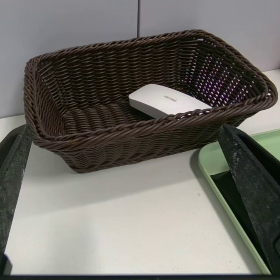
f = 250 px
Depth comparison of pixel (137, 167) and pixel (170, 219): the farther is pixel (137, 167).
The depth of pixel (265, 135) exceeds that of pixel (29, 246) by 12 centimeters.
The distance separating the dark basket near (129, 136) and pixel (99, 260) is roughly 14 centimeters.
